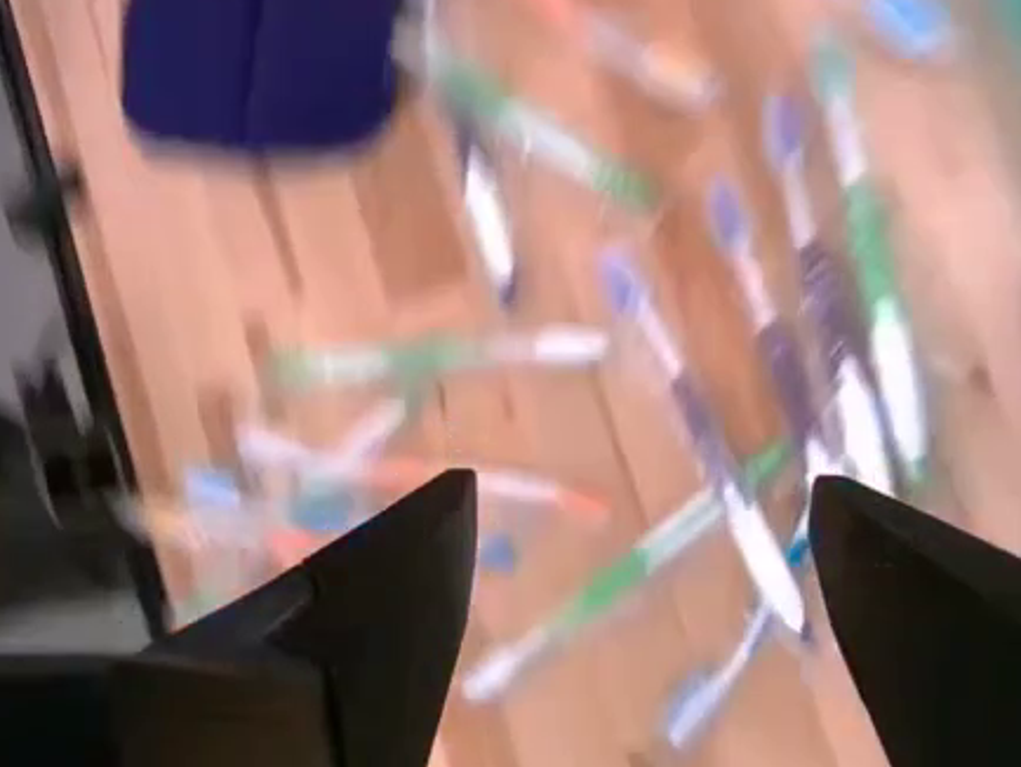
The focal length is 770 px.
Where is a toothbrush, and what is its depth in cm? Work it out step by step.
Location: (765, 561)
Endpoints: (608, 252), (801, 632)
Apparent size = sqrt((801 - 608)^2 + (632 - 252)^2) = 426 px
Real size ≈ 17.9 cm
Distance = focal length * real size / apparent size = 770 * 17.9 / 426 = 32.4 cm
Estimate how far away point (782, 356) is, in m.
0.31
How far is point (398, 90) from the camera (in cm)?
37.2
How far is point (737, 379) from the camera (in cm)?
32.1
